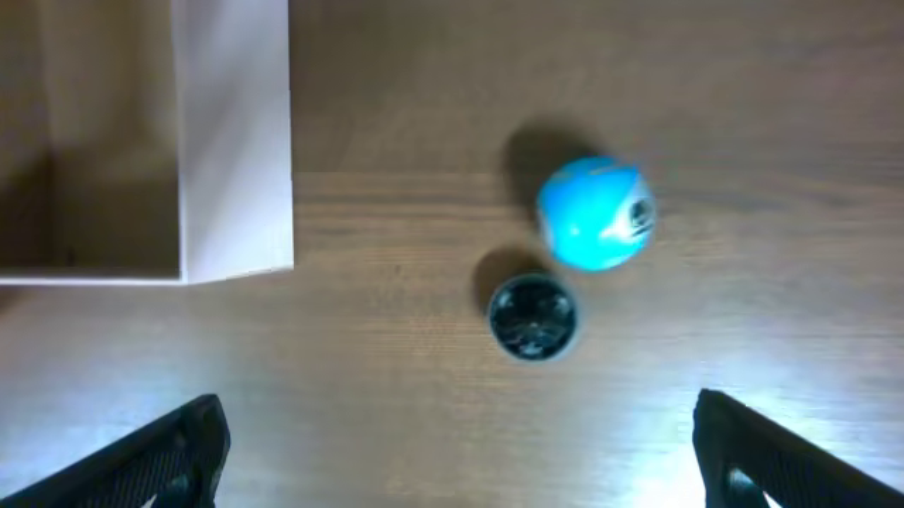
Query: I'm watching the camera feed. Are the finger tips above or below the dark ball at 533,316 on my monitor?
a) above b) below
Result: b) below
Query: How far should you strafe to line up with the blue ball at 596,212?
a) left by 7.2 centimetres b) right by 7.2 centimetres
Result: b) right by 7.2 centimetres
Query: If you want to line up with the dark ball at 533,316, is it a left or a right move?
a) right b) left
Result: a) right
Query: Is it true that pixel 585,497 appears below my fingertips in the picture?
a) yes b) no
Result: a) yes
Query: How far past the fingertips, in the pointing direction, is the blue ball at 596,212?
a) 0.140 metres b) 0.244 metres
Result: a) 0.140 metres
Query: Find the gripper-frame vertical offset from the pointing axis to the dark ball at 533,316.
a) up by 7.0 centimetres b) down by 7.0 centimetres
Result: b) down by 7.0 centimetres
